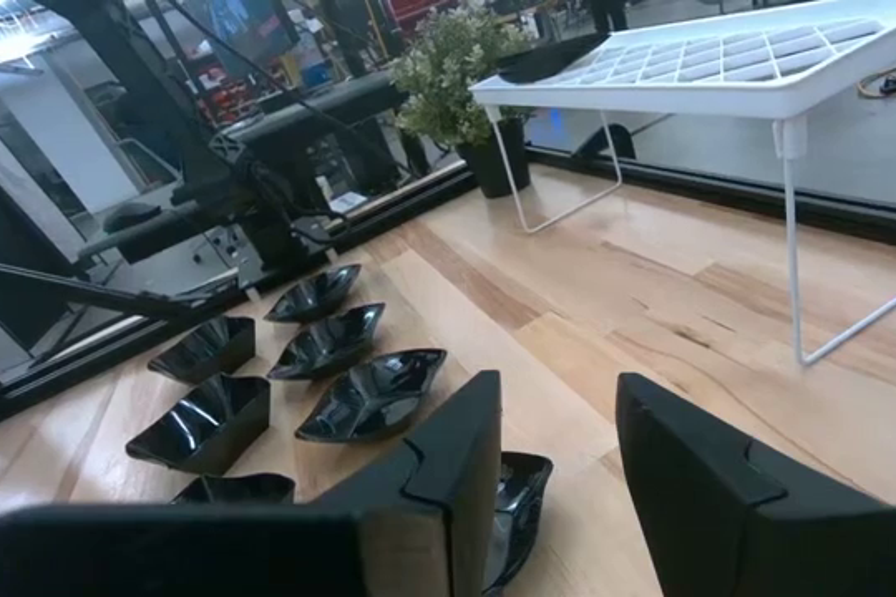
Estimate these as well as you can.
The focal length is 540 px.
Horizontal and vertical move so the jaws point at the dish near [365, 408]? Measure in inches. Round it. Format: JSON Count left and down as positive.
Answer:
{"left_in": 4, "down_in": 5}
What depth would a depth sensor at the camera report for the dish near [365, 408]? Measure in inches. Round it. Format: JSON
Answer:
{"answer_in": 14}
